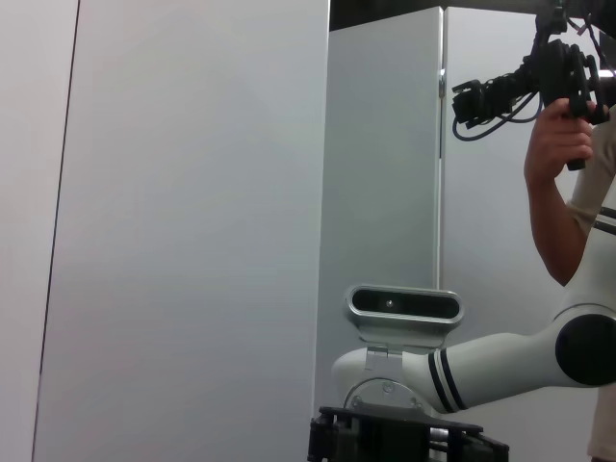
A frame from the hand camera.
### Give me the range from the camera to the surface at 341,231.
approximately 1.41 m

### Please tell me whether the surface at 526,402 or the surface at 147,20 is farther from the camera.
the surface at 526,402

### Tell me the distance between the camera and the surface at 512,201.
approximately 1.33 m

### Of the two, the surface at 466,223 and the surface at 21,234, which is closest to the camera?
the surface at 21,234

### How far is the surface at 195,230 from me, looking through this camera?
approximately 0.81 m

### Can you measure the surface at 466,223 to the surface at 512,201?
approximately 0.11 m

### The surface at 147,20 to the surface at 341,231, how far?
approximately 0.70 m

